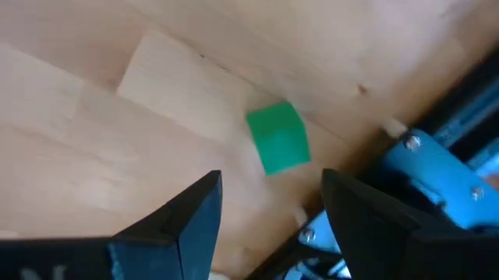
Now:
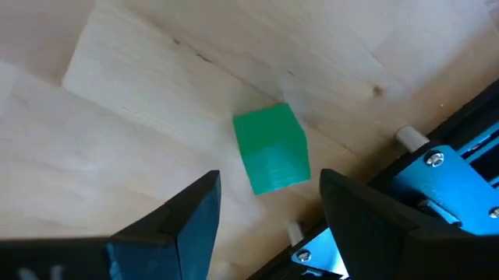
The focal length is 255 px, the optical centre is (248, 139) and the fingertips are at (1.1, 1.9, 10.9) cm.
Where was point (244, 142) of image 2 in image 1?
[256, 133]
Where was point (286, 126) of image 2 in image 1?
[289, 118]
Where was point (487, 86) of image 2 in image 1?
[454, 81]
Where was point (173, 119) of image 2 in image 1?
[199, 117]
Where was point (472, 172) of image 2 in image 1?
[450, 156]
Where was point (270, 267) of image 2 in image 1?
[280, 253]
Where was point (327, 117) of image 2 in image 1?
[322, 112]
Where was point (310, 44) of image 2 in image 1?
[306, 55]
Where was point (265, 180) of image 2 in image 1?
[274, 160]
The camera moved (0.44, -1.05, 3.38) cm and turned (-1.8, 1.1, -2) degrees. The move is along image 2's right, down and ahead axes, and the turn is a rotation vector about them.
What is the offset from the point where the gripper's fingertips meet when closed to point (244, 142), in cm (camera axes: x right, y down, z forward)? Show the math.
Same point in image 1: (256, 133)
Lens distortion: small
With the camera's turn undone = (256, 133) rotated by (1.8, -1.1, 2) degrees = (251, 125)
Shift in y = 125 - 142 = -17 px
Pixels from centre = 125 - 139 = -14 px
Depth = (focal length · move down - pixels from centre · move ahead) / shift = (255 · (-1.05) - (-14) · 3.38) / (-17) = (-267.75 - (-47.32)) / (-17) = -220.43 / (-17) = 13.0 cm
Right of the camera = (x - centre x) · depth / focal length = (244 - 248) · 13.0 / 255 = -0.2 cm
Down from the camera = (y - centre y) · depth / focal length = (142 - 139) · 13.0 / 255 = 0.2 cm
Offset = (right, down, depth) - fingertips = (-0.2, 0.2, 13.0) - (1.1, 1.9, 10.9) = (-1.3, -1.7, 2.1) cm
Would the fingertips close on that exact spot? no
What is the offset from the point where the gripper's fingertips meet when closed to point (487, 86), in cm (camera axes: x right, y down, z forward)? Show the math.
Same point in image 1: (454, 81)
Lens distortion: small
With the camera's turn undone = (454, 81) rotated by (1.8, -1.1, 2) degrees = (449, 81)
Shift in x = 449 - 487 = -38 px
Pixels from centre = 449 - 248 = 201 px
Depth = (focal length · move right - pixels from centre · move ahead) / shift = (255 · 0.44 - 201 · 3.38) / (-38) = (112.2 - 679.38) / (-38) = -567.18 / (-38) = 14.9 cm
Right of the camera ≈ 14.2 cm
Down from the camera ≈ -3.1 cm
Offset = (right, down, depth) - fingertips = (14.2, -3.1, 14.9) - (1.1, 1.9, 10.9) = (13.1, -5.0, 4.0) cm
Would the fingertips close on that exact spot? no
